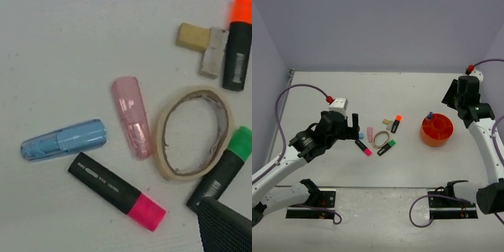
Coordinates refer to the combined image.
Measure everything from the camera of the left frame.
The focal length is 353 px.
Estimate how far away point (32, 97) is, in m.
0.355
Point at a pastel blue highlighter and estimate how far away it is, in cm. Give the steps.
Position in the image: (63, 139)
Edges: (21, 155), (105, 130)
Size in the image = √((105 - 21)² + (155 - 130)²) = 88 px
Actual size ≈ 8.6 cm
Distance = focal length × actual size / size in the image = 353 × 8.6 / 88 = 34.5 cm
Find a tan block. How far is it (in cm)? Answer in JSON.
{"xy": [194, 34], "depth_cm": 37.4}
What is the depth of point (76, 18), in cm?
36.9
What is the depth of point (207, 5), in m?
0.393
